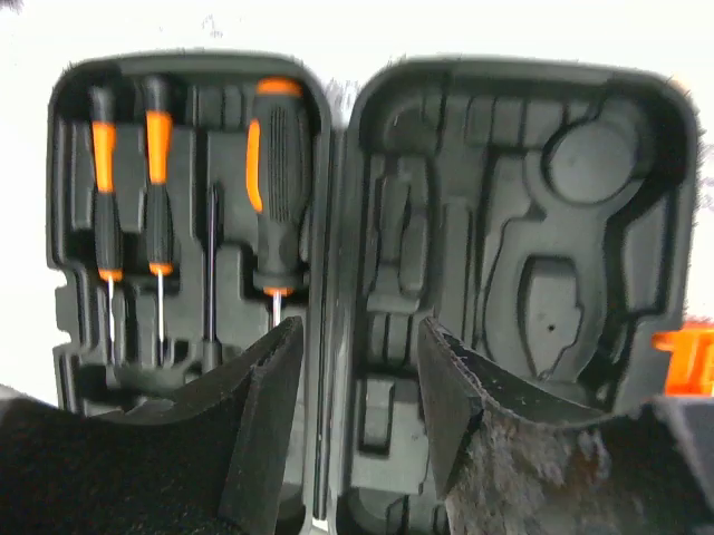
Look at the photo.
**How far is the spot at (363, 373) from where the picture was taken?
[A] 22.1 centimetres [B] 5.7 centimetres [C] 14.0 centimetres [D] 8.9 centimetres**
[A]

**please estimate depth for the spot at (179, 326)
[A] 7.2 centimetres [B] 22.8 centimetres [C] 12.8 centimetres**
[B]

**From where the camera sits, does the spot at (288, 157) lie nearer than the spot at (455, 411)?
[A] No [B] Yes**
[A]

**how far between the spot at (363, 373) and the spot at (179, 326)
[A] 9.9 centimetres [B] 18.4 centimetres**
[A]

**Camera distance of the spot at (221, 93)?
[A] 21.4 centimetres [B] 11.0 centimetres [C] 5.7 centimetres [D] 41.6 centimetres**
[A]

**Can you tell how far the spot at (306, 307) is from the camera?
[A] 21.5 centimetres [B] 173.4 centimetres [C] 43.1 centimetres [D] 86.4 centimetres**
[A]

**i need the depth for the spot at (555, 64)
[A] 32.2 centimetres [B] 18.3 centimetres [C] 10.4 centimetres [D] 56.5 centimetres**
[B]

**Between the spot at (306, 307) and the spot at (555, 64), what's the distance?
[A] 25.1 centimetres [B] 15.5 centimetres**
[B]

